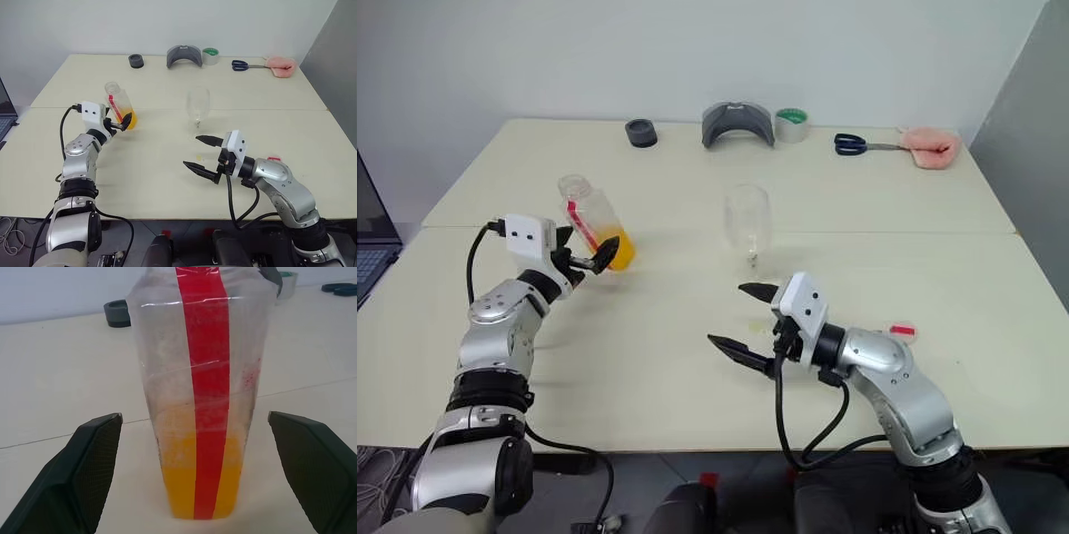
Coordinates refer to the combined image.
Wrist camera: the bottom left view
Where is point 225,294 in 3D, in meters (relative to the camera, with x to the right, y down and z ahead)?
(0.015, -0.034, 0.070)

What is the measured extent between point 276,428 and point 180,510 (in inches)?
2.92

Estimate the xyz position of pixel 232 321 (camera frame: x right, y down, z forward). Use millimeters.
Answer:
(17, -26, 72)

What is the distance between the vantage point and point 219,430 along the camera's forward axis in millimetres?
89

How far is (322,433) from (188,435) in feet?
0.157

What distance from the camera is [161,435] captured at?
0.097m

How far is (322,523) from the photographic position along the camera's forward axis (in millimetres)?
68

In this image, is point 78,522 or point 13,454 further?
point 13,454

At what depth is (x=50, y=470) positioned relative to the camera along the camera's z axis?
0.205ft

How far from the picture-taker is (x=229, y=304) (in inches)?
2.76

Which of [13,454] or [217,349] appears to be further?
[13,454]

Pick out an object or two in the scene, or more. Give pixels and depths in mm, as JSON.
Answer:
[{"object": "orange drink", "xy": [181, 486], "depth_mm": 113}]

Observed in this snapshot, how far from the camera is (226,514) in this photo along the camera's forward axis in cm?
13.1

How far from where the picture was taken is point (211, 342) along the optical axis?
7.5 centimetres

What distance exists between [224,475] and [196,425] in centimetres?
3.7

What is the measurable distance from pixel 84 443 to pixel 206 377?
0.154ft

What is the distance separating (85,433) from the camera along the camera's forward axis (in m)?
0.073

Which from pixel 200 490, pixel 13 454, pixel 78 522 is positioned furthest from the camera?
pixel 13 454
